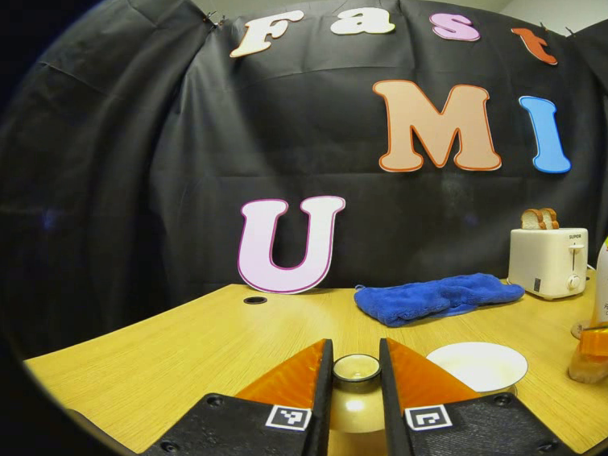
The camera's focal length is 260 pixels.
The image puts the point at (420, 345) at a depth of 28.9 centimetres.
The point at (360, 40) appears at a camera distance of 63.3 centimetres.
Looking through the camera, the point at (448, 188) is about 58.1 centimetres away.
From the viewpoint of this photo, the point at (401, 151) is 60.8 centimetres away.
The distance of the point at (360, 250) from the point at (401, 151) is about 31.9 centimetres.
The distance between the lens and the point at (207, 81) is 72.4 centimetres.
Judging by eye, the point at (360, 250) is 65.5 centimetres from the camera.
